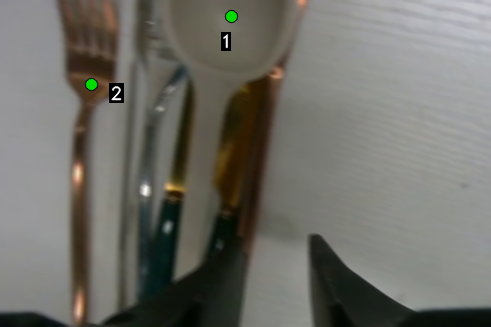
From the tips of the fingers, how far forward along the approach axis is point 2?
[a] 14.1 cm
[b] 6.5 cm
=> [b] 6.5 cm
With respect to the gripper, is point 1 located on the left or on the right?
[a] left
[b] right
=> [a] left
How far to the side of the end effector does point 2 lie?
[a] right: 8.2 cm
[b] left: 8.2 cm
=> [b] left: 8.2 cm
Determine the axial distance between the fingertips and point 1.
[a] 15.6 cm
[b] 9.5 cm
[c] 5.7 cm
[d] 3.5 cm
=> [c] 5.7 cm
